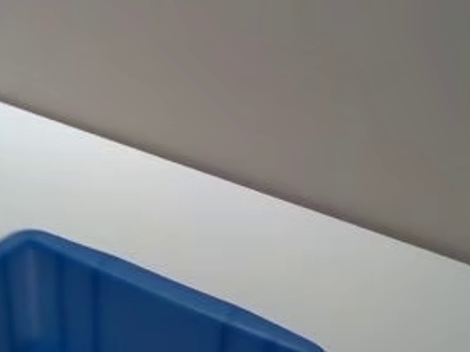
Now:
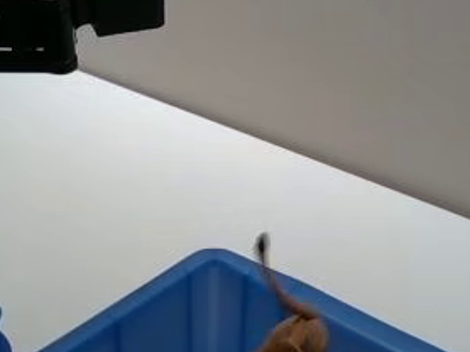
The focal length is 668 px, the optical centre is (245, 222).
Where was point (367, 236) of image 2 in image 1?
[185, 216]
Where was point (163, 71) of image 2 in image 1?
out of view
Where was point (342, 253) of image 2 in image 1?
[161, 233]
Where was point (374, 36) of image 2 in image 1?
[184, 31]
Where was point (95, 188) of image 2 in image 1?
out of view
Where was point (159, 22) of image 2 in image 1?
out of view
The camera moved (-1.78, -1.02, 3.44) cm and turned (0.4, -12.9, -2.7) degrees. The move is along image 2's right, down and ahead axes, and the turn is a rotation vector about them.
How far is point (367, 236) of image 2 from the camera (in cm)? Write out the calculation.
Match in image 1: (185, 216)
Lens distortion: small
Corrected for the turn = (185, 216) rotated by (-0.4, 12.9, 2.7) degrees = (336, 221)
Disparity in x = 336 − 367 = -31 px
Pixels from centre = 336 − 245 = 91 px
Depth = (focal length × move right − pixels from centre × move ahead) / disparity = (668 × (-1.78) − 91 × 3.44) / (-31) = (-1189.04 − 313.04) / (-31) = -1502.08 / (-31) = 48.5 cm
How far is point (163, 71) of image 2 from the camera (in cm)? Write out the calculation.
Match in image 1: out of view, so can't triangulate
Depth by eye ≈ 64.1 cm
